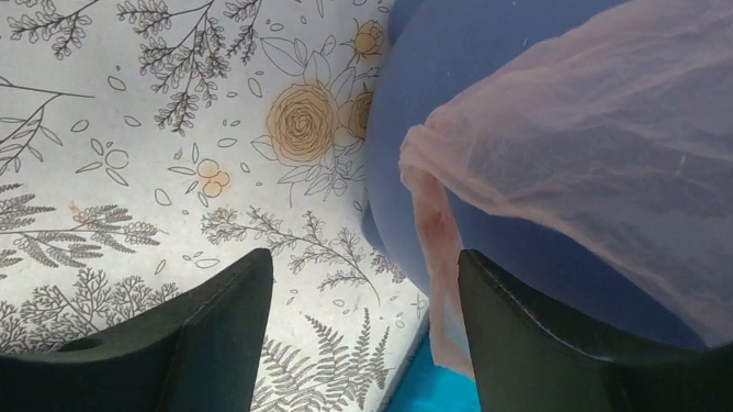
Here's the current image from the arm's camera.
Question: Lateral shift needed to align the end effector with the pink bag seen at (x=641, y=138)?
a) left 0.06 m b) right 0.06 m
Answer: b

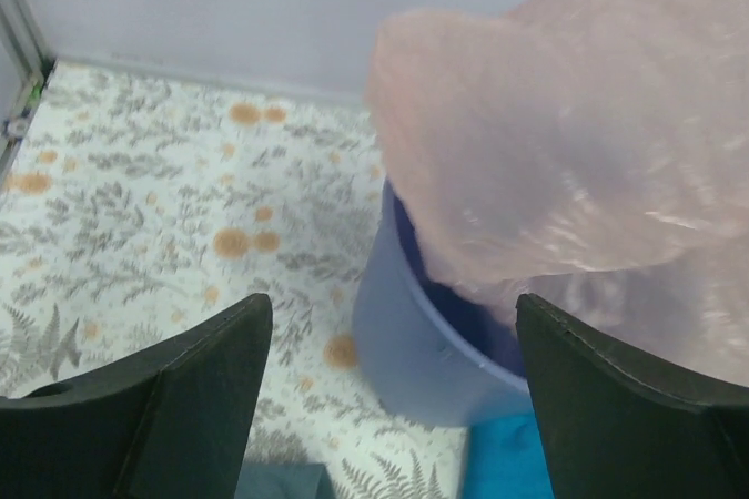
Question: Lateral shift needed to align the end effector with the trash bag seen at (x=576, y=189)?
a) left 0.09 m b) right 0.09 m
Answer: b

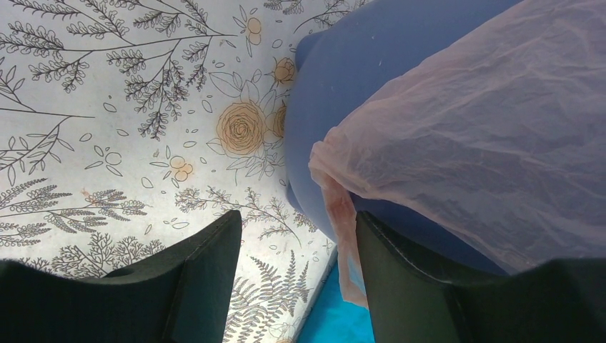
Question: Lateral shift needed to align the end effector with the trash bag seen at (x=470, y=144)?
a) right 0.06 m b) left 0.06 m
Answer: a

